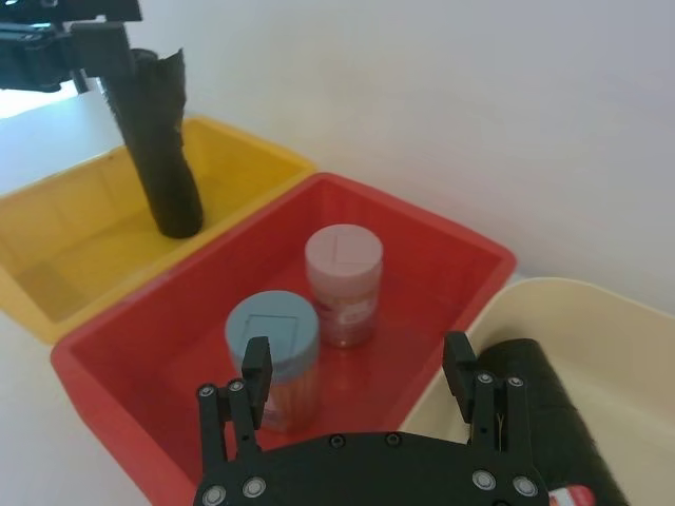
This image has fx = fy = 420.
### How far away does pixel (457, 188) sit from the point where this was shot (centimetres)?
Depth: 38.8 cm.

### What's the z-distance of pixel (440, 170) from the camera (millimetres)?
Close to 389 mm.

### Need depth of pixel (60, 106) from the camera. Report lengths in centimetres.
Estimated at 61.8 cm.

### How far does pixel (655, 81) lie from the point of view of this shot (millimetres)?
Maybe 257 mm.

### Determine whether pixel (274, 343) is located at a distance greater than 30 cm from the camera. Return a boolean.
False

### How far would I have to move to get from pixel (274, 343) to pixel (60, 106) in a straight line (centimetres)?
About 61.6 cm apart.

